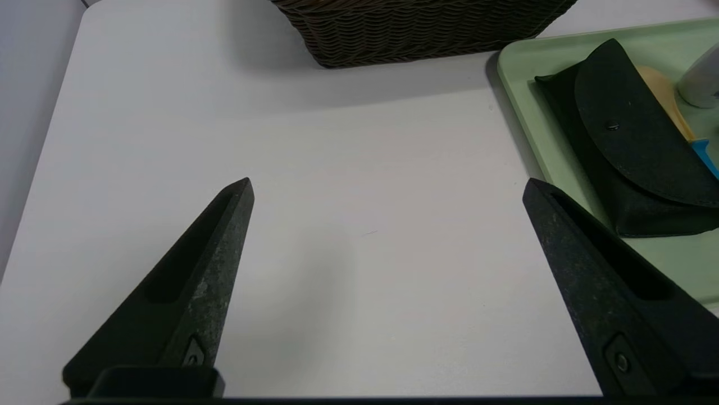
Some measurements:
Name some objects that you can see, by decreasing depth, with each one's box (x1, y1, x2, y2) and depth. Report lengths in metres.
- wooden spoon: [636, 66, 719, 179]; 0.314 m
- dark brown wicker basket: [271, 0, 576, 68]; 0.301 m
- green tray: [498, 19, 719, 307]; 0.261 m
- black leather pouch: [535, 39, 719, 237]; 0.256 m

